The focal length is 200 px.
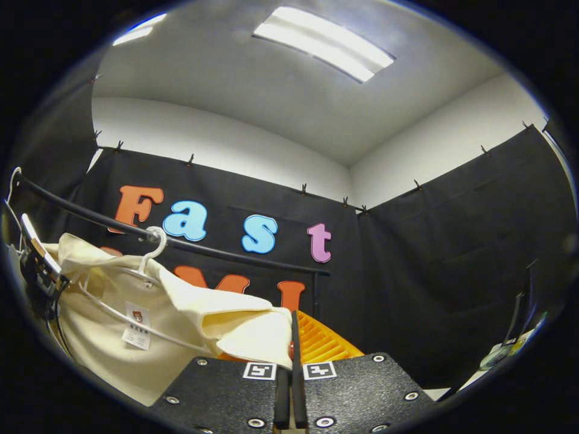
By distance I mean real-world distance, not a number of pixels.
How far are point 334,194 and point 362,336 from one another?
206.2cm

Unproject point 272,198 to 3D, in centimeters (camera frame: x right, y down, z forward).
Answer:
(-11.2, -14.1, 125.1)

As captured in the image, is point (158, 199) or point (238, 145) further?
point (238, 145)

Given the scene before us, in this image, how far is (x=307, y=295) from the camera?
1039 mm

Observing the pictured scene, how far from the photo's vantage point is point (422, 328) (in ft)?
2.354

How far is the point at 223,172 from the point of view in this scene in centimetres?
118.5

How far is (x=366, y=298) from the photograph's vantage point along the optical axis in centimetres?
116.9

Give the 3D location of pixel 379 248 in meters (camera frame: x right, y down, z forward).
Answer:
(0.667, 0.261, 1.299)

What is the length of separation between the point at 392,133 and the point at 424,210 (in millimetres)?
1914

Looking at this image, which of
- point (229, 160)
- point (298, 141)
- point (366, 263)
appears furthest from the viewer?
point (298, 141)

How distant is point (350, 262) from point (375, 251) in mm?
214

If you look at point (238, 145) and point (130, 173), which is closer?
point (130, 173)

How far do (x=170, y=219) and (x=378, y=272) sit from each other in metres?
1.362

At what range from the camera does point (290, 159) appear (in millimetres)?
2454

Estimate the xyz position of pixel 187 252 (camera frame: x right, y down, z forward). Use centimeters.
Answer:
(-51.4, 20.3, 85.9)

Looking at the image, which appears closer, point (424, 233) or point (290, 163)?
point (424, 233)

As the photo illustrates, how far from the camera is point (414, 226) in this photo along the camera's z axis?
113.2cm

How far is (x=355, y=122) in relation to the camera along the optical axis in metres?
2.273

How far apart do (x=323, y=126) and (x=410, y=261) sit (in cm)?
225.7

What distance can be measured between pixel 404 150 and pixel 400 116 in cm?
57.2

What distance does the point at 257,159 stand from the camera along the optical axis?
2161 millimetres

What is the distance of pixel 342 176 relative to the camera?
289.3 centimetres

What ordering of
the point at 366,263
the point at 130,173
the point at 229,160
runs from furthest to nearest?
the point at 229,160
the point at 366,263
the point at 130,173
